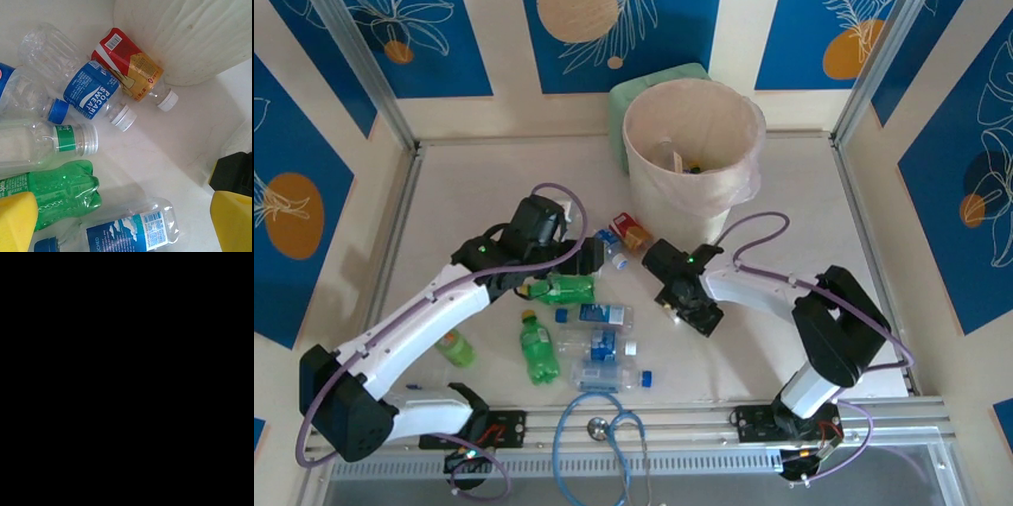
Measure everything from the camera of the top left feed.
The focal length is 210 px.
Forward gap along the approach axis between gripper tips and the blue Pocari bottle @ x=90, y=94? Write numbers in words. Sixteen centimetres
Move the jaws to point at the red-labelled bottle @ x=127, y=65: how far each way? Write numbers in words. Right: one centimetre / up: three centimetres
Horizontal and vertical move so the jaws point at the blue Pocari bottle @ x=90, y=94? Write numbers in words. Left: four centimetres / up: zero centimetres
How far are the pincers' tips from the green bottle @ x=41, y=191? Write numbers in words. Fourteen centimetres
